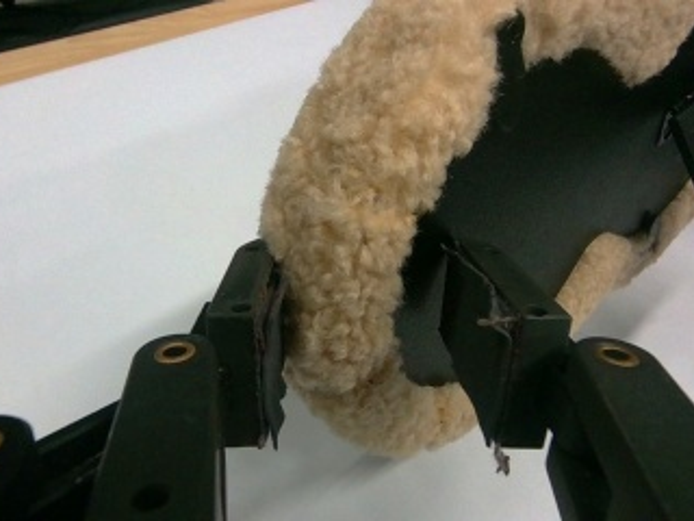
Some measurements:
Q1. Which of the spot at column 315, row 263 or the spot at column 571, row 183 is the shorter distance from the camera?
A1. the spot at column 315, row 263

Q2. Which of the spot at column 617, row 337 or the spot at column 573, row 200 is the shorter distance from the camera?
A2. the spot at column 573, row 200

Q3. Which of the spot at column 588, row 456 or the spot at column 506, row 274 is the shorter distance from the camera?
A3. the spot at column 588, row 456

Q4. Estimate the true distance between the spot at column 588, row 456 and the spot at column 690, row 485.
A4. about 0.018 m

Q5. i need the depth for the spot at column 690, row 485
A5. about 0.049 m

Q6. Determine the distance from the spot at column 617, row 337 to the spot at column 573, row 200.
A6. about 0.091 m

